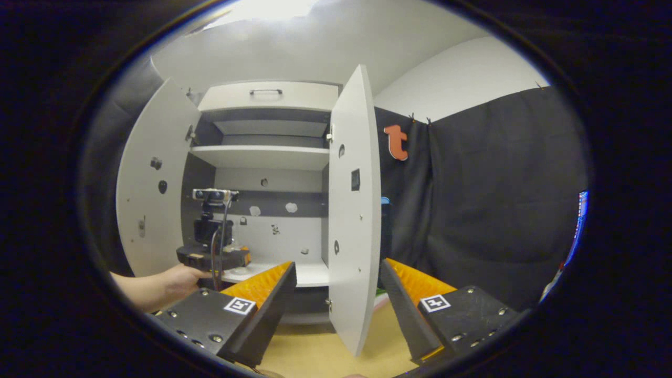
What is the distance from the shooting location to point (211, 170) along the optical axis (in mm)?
549

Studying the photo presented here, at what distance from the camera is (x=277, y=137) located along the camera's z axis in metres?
0.71

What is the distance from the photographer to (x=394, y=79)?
1.73m

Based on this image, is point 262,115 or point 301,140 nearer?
point 262,115

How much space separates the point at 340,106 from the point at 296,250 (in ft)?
2.04

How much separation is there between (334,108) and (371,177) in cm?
36.7

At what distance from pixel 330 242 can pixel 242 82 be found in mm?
696

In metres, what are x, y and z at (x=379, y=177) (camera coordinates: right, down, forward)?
(0.061, -0.025, 0.232)

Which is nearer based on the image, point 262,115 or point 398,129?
point 262,115

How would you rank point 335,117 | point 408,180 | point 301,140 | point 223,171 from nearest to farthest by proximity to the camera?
point 335,117 → point 223,171 → point 301,140 → point 408,180

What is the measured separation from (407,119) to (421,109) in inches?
18.20

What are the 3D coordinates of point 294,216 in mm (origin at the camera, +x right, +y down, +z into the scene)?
(-171, 111, 671)

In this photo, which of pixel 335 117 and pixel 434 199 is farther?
pixel 434 199

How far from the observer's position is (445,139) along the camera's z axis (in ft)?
3.29

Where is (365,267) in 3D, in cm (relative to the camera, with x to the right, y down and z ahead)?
(4.4, 12.9, 23.0)

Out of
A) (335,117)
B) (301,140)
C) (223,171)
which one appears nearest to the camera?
(335,117)

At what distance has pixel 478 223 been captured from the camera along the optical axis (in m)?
0.72

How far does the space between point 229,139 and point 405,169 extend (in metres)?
1.03

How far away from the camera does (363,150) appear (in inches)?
10.16

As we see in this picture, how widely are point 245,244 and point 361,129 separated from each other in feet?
2.16

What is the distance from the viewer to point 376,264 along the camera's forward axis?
21.9 cm

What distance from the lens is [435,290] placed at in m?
0.08

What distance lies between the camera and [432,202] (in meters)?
1.06
